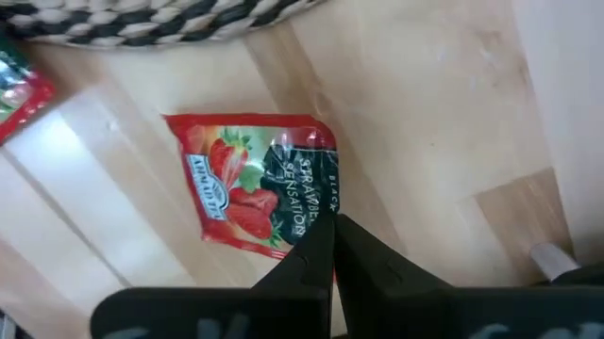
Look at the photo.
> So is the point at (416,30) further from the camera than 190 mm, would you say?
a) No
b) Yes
a
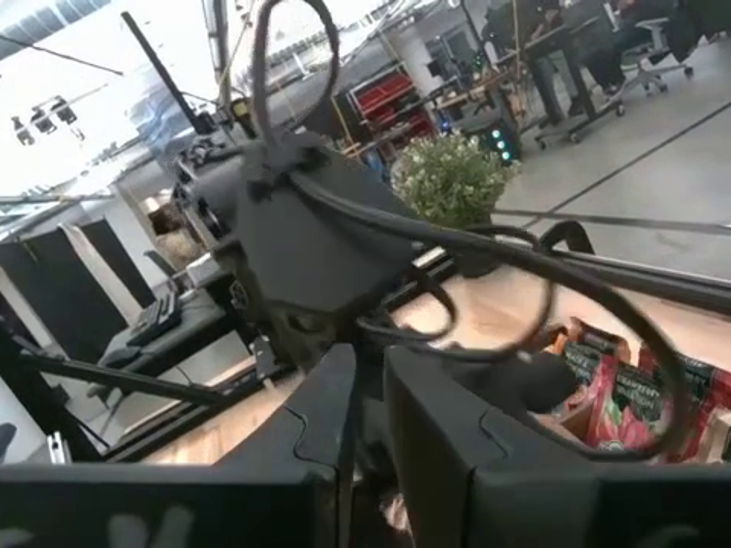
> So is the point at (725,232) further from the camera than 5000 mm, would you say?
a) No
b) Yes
a
